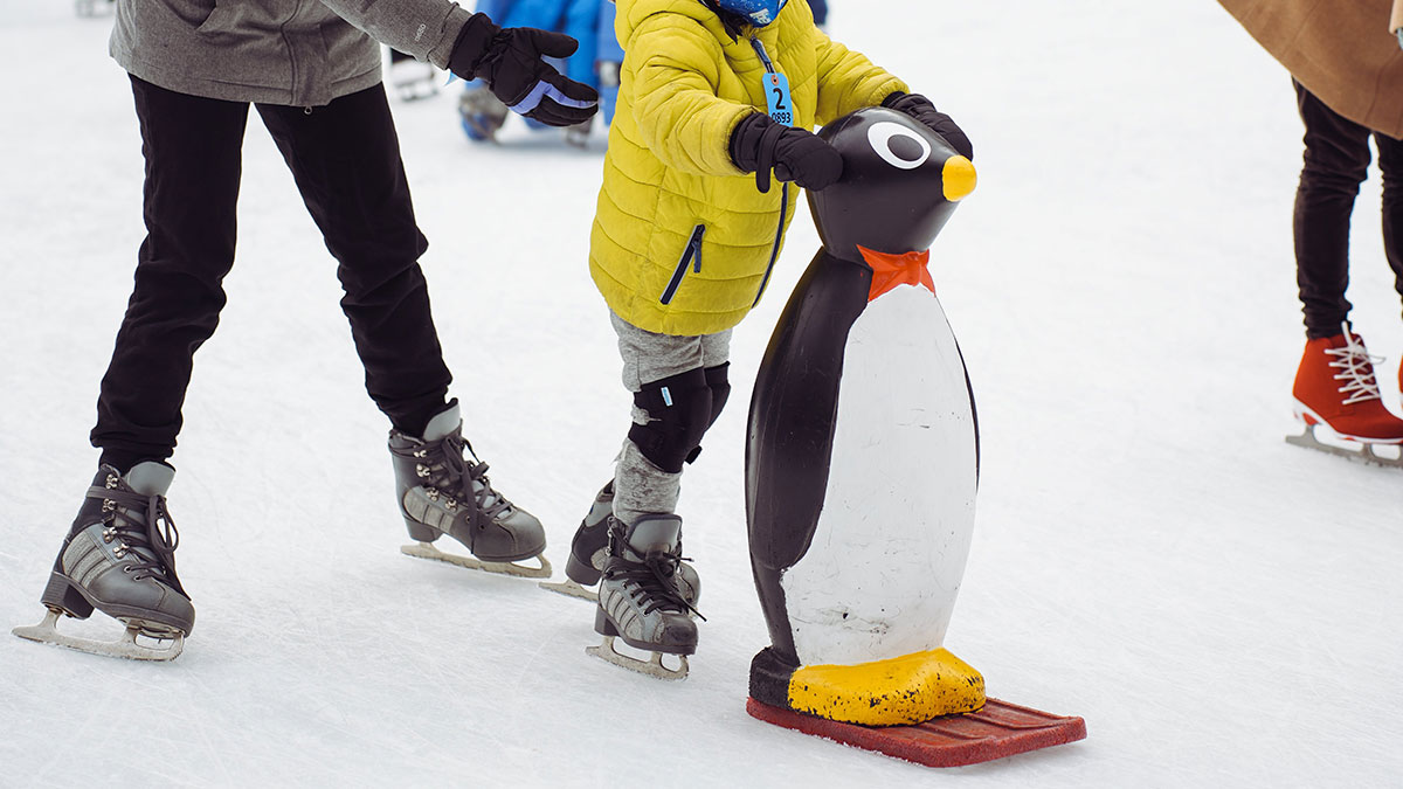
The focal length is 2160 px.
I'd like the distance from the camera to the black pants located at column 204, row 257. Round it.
3.0m
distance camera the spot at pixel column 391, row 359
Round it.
3.3m
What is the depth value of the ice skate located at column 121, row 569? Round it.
3.0m
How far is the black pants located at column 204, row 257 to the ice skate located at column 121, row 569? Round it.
0.5m
